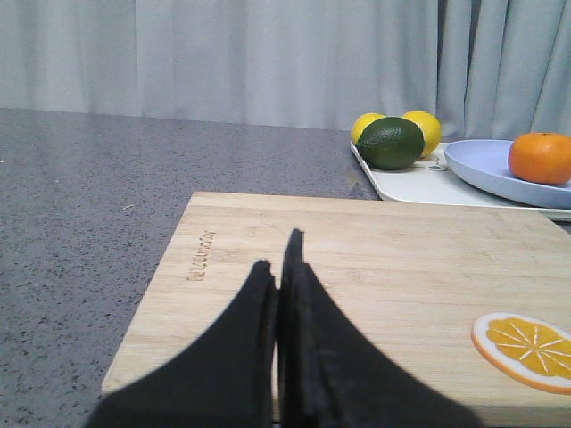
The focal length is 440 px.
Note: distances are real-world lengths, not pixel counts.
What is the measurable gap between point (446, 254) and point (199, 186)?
0.858 ft

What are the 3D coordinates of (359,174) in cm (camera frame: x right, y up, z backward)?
(9.2, 2.5, -54.6)

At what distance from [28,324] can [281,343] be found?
19.9 centimetres

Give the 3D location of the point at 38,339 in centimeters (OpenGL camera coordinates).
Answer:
(-13.1, -7.7, -23.4)

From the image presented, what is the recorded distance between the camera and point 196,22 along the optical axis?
0.709m

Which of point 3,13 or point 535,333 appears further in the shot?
point 3,13

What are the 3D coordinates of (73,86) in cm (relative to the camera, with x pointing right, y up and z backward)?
(-35.5, 17.9, -73.6)

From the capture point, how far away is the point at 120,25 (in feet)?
2.306

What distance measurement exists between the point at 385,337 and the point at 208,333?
0.559 feet

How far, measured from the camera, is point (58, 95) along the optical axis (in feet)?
2.428

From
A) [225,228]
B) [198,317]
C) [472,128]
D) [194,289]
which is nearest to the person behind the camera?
[198,317]

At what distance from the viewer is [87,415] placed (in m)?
0.197

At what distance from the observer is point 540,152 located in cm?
50.0

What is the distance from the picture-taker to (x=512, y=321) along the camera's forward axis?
24.5 centimetres

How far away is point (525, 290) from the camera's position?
0.284m

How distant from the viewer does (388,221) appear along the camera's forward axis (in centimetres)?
37.2

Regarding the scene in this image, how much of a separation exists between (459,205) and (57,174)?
1.364 ft

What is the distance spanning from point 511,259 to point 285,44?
52.9 centimetres

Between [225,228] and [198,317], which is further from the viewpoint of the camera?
[225,228]

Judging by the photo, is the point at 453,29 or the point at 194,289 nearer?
the point at 194,289

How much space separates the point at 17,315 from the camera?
0.252m

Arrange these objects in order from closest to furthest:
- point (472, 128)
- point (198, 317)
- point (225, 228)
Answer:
point (198, 317) < point (225, 228) < point (472, 128)

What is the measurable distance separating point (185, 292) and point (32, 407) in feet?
0.291
